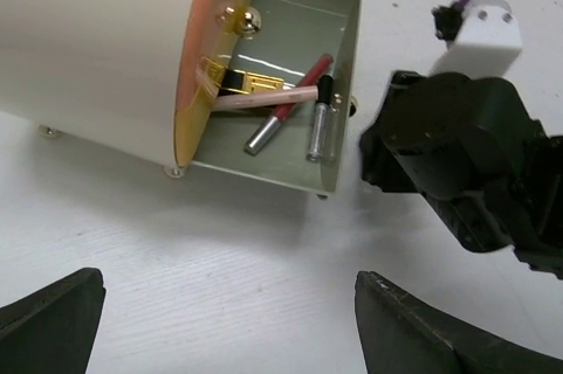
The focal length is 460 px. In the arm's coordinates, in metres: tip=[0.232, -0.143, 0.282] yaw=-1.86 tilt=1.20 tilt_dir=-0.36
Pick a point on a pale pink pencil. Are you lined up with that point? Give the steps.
Pale pink pencil: at (296, 95)
Going straight down, the gripper lands at: (188, 340)
Gap right in the picture ≈ 0.089 m
Gap up in the picture ≈ 0.217 m
Picture right, in the arm's axes = (cos(yaw), sin(yaw)) = (cos(-1.86), sin(-1.86)) = (-0.285, -0.958)
Picture up, in the arm's axes = (-sin(yaw), cos(yaw)) = (0.958, -0.285)
Move = gap right * picture right + gap up * picture up = 0.089 * (-0.285, -0.958) + 0.217 * (0.958, -0.285) = (0.183, -0.147) m
Target = tip + move = (0.232, -0.143) + (0.183, -0.147) = (0.415, -0.290) m
Length of the move = sqrt(0.183^2 + (-0.147)^2) = 0.235 m
Lined up (within 0.02 m)? 0.235 >= 0.02, so no
